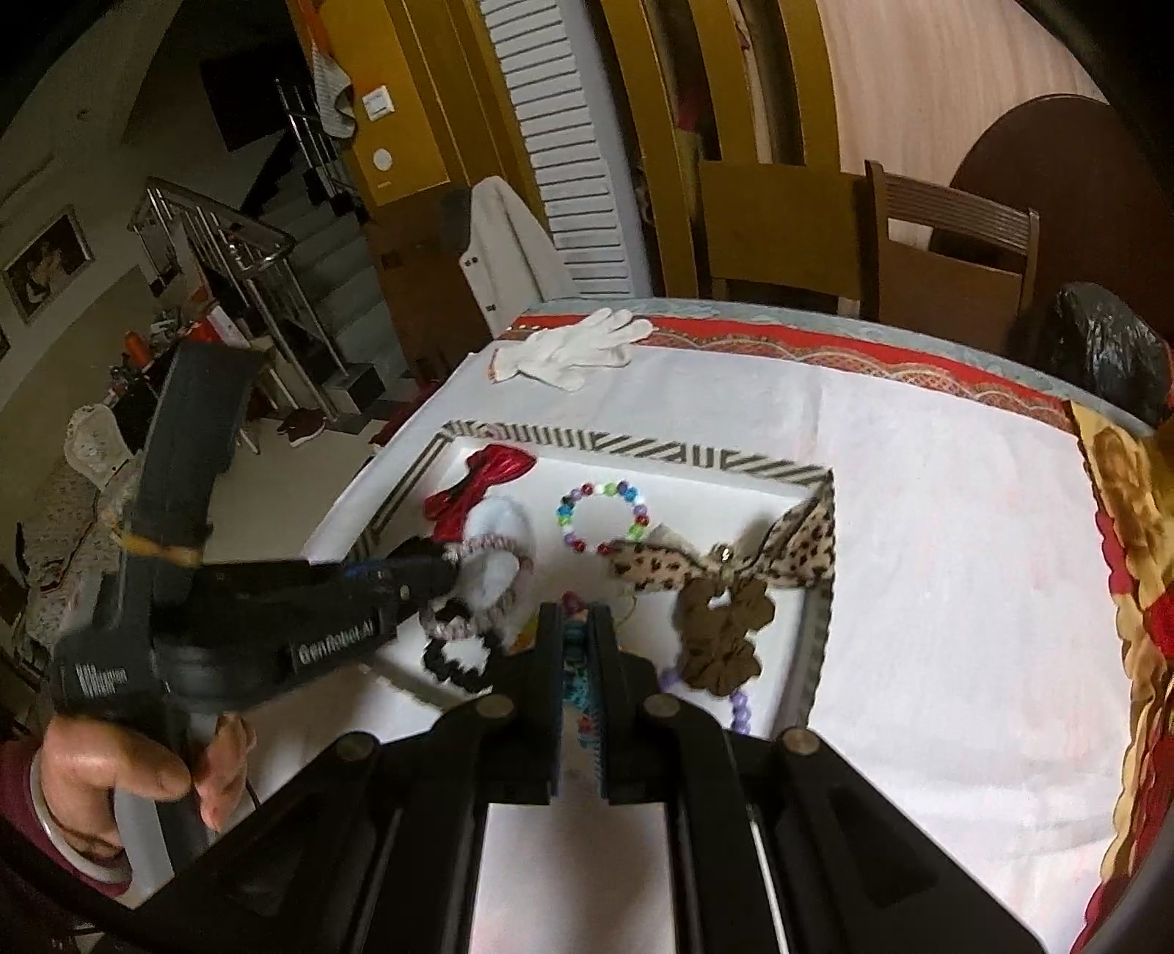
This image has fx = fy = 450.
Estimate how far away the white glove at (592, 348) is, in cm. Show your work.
True size ≈ 18.8 cm
Edges: (497, 382), (652, 327)
Size in the image = √((652 - 497)² + (382 - 327)²) = 164 px
Depth = focal length · true size / size in the image = 450 · 18.8 / 164 = 51.6 cm
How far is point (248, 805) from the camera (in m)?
0.223
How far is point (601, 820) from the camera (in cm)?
19.8
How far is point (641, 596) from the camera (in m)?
0.284
